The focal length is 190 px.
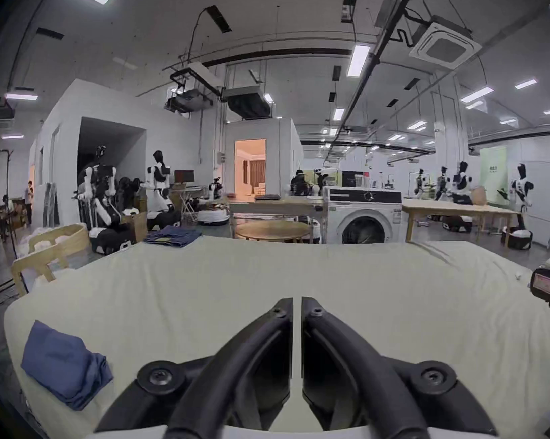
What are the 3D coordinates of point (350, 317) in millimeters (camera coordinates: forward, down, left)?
(392, 236, -174)

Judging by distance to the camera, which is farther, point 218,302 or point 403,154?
point 403,154

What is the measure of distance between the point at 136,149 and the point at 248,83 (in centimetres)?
502.6

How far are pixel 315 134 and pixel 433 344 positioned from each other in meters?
9.09

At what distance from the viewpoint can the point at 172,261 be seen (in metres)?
0.70

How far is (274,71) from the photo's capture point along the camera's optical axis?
5.65 meters

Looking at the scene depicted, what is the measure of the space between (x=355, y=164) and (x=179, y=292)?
8.19m

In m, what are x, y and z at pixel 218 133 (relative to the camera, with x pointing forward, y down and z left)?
(5.874, -2.870, 1.945)

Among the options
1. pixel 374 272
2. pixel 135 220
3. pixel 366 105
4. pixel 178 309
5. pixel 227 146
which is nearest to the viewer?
pixel 178 309

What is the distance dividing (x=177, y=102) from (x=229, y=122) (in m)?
2.06

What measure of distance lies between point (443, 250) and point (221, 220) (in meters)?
3.75

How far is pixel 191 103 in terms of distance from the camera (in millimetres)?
4770

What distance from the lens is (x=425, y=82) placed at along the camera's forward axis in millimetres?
4449

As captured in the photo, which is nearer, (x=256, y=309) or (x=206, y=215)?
(x=256, y=309)

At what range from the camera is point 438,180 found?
13.180 feet

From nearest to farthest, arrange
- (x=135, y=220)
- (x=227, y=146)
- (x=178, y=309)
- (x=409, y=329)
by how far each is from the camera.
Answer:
(x=409, y=329) → (x=178, y=309) → (x=135, y=220) → (x=227, y=146)

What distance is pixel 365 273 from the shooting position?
60.3cm

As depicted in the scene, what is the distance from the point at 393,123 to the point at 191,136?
27.245ft

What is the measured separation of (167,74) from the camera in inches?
157.15

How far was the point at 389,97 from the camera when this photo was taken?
657.8 cm

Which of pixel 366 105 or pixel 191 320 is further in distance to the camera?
pixel 366 105

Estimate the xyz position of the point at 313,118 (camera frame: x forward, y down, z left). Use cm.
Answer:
(799.5, -475.8, -174.5)

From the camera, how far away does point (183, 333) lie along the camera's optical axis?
336 mm
